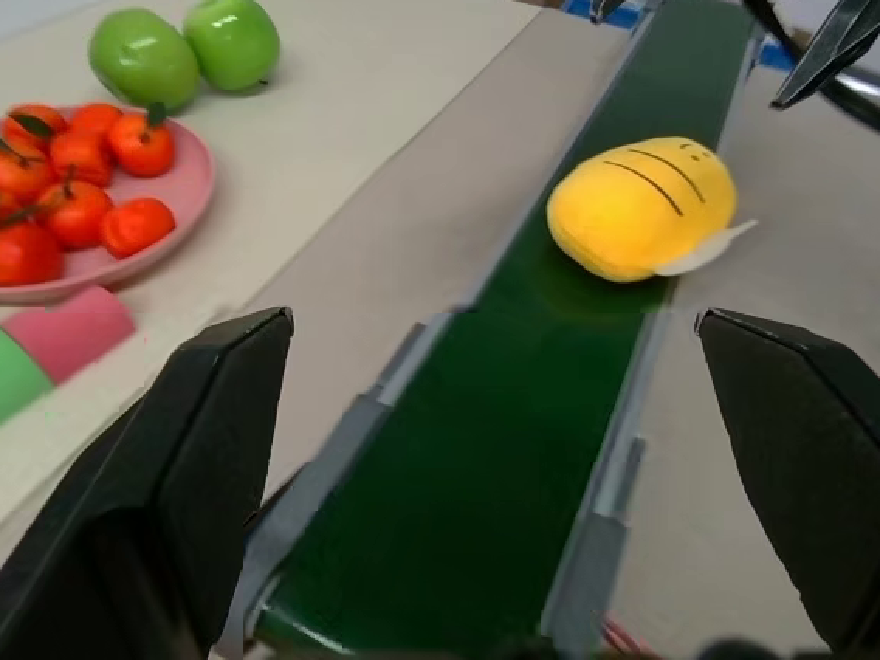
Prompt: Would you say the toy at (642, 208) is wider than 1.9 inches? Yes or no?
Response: Yes.

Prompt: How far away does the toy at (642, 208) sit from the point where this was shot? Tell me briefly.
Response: It's roughly 11.0 inches from the lens.

